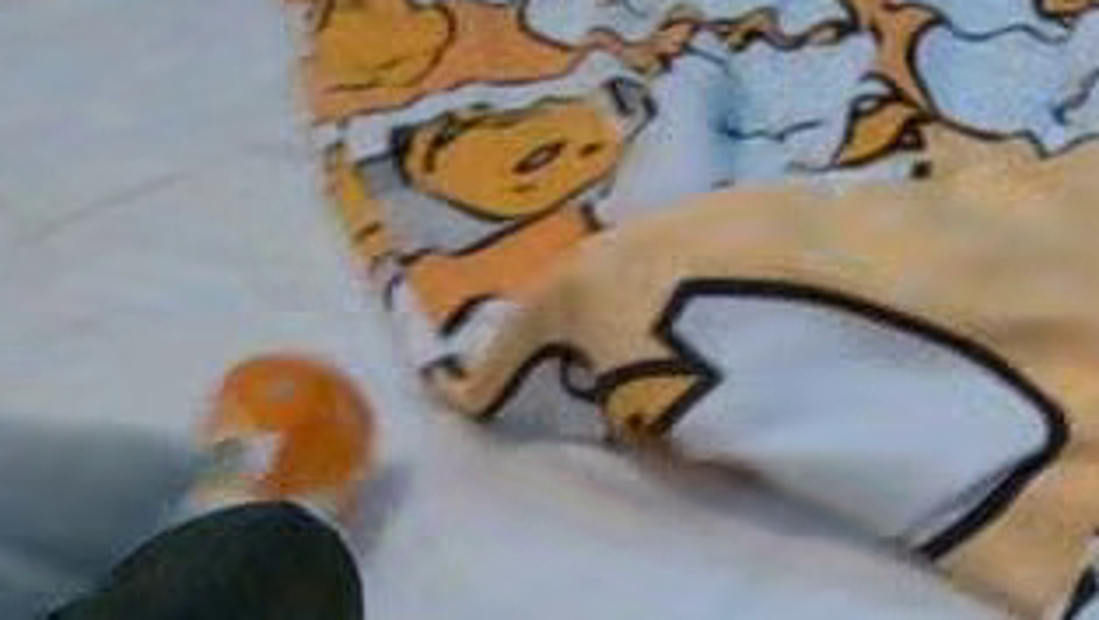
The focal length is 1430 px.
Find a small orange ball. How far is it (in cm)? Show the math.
Position in the image: (295, 422)
Endpoints: (203, 424), (377, 439)
Size in pixels = √((377 - 203)² + (439 - 424)²) = 175 px
Real size ≈ 5.3 cm
Distance = focal length · real size / size in pixels = 1430 · 5.3 / 175 = 43.3 cm
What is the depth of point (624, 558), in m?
0.421
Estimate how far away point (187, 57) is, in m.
0.879
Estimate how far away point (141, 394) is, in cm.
56.3
